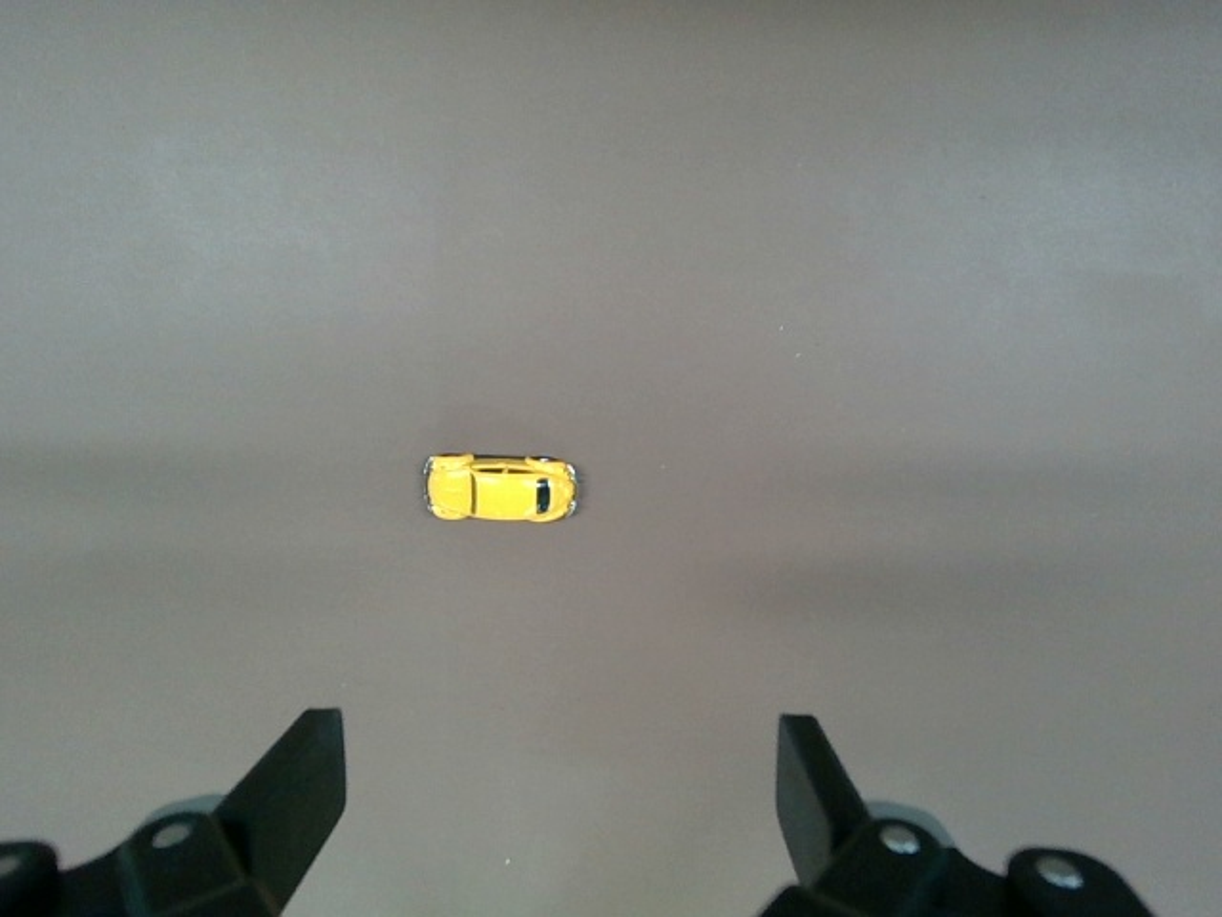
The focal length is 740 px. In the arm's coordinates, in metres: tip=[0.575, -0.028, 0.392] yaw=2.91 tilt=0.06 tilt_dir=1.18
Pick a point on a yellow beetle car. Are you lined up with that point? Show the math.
Yellow beetle car: at (506, 488)
Where the gripper would land: (600, 452)
Error right in the image ≈ -0.065 m
Error up in the image ≈ -0.020 m
Image right, in the arm's axes = (cos(yaw), sin(yaw)) = (cos(2.91), sin(2.91)) = (-0.973, 0.230)
Image up, in the arm's axes = (-sin(yaw), cos(yaw)) = (-0.230, -0.973)
Move = error right × image right + error up × image up = -0.065 × (-0.973, 0.230) + (-0.020) × (-0.230, -0.973) = (0.068, 0.005) m
Goal = tip + move = (0.575, -0.028) + (0.068, 0.005) = (0.643, -0.023) m
Length of the move = √(0.068² + 0.005²) = 0.068 m
Lined up (within 0.02 m)? 0.068 ≥ 0.02, so no
